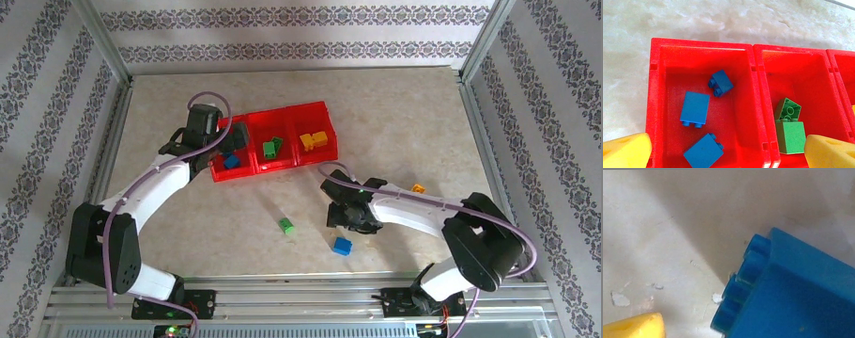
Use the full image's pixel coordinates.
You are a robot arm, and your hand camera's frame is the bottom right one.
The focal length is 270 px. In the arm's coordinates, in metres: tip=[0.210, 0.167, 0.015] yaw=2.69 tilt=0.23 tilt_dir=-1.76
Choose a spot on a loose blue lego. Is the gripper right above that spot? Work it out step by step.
Loose blue lego: pixel (808, 321)
Going straight down, the gripper lands at: (770, 326)
Gap right in the image ≈ 0.010 m
Gap up in the image ≈ 0.017 m
Image right, in the arm's axes = (cos(yaw), sin(yaw)) = (cos(2.69), sin(2.69)) = (-0.900, 0.436)
Image up, in the arm's axes = (-sin(yaw), cos(yaw)) = (-0.436, -0.900)
Move = gap right × image right + gap up × image up = 0.010 × (-0.900, 0.436) + 0.017 × (-0.436, -0.900) = (-0.016, -0.011) m
Target = tip + move = (0.210, 0.167) + (-0.016, -0.011) = (0.194, 0.156) m
Distance to move = √((-0.016)² + (-0.011)²) = 0.019 m
Lined up (within 0.02 m)? 0.019 < 0.02, so yes
